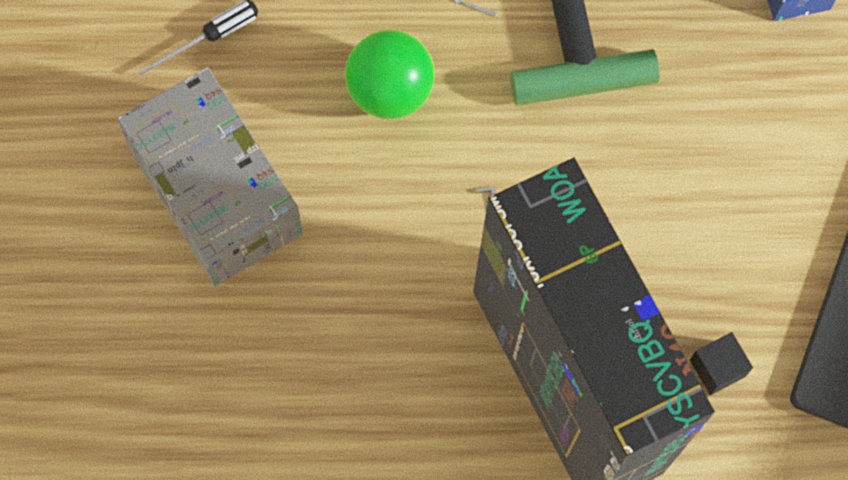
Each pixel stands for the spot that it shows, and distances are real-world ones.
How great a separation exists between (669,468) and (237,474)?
1.014 feet

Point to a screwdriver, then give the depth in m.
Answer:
[217,28], 1.358 m

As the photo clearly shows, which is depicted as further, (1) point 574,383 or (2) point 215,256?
(2) point 215,256

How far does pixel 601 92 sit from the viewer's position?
135.5 cm

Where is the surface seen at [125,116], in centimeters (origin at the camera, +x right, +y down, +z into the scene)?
(-21.4, -8.9, 128.0)

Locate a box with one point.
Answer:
(211, 176)

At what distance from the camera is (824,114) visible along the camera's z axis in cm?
136.1

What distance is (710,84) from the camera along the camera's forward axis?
4.486 ft

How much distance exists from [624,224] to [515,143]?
4.05 inches

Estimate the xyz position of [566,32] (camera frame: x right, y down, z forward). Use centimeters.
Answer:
(10.8, -15.8, 135.3)

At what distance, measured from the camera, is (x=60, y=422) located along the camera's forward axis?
1280 mm

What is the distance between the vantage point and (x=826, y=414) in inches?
50.39

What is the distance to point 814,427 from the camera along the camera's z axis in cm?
128.9

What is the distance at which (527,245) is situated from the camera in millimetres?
1096

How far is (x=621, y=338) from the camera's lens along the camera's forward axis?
1.080m

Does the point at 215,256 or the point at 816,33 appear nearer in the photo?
the point at 215,256

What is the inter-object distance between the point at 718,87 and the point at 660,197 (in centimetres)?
10.1

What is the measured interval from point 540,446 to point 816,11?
1.332 ft

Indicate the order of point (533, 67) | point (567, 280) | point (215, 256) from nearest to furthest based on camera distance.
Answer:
1. point (567, 280)
2. point (215, 256)
3. point (533, 67)
